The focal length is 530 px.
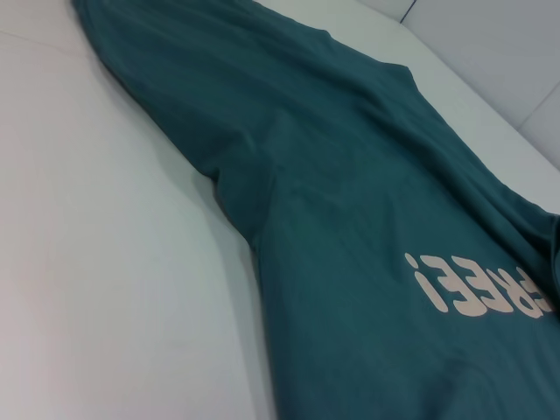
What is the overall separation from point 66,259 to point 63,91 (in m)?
0.132

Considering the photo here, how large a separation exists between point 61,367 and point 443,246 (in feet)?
1.013

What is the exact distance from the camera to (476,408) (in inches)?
10.74

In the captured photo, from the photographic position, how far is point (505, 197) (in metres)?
0.582

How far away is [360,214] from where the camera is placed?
0.380 meters

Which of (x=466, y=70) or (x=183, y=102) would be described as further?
(x=466, y=70)

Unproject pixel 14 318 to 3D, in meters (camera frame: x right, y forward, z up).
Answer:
(-0.092, 0.190, -0.037)

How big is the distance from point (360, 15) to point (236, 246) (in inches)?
33.12

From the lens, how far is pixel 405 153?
1.737 ft

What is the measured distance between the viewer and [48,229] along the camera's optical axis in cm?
22.8

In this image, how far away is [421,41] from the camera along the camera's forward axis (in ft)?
3.738

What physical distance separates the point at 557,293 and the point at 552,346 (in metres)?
0.071

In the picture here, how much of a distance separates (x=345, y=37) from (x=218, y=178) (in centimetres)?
55.1

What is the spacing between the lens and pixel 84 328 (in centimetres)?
20.1

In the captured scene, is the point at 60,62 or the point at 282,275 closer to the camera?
the point at 282,275

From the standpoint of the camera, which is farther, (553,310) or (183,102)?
(553,310)

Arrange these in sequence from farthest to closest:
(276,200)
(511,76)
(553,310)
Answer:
(511,76)
(553,310)
(276,200)

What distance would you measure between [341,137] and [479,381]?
246 mm

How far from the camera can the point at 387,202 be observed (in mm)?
420

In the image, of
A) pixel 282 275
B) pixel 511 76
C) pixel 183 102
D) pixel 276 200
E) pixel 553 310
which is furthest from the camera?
pixel 511 76

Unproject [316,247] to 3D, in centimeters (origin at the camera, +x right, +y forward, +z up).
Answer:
(2.4, 30.9, -1.9)

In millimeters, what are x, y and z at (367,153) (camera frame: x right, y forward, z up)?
(83, 478, 55)

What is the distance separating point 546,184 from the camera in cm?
76.1
